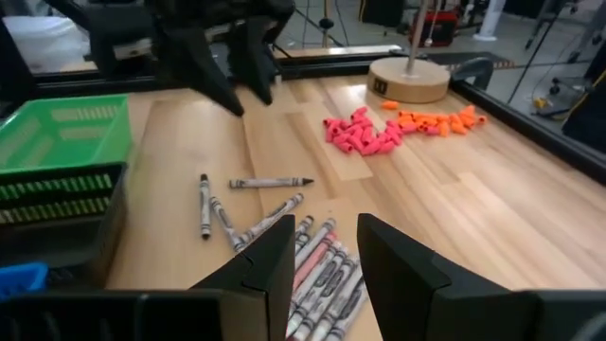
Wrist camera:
- Which way, up or down in its own camera frame, should the end effector shift to point directly at the magenta crayons at (312, 260)?
- In the wrist camera frame, the gripper points at the magenta crayons at (312, 260) by going down.
- Tell me how far into the scene the magenta crayons at (312, 260) sits, measured from the camera. [cm] No need to be exact.
- The z-distance from the camera to the magenta crayons at (312, 260) is 26 cm.
